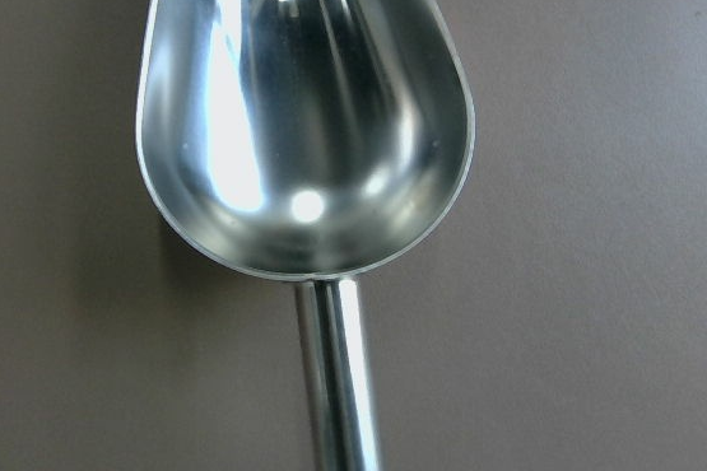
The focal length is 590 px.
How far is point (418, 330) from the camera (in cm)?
20.5
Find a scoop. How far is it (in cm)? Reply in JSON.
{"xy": [306, 127], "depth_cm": 19.4}
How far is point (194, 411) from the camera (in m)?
0.201
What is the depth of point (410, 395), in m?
0.203
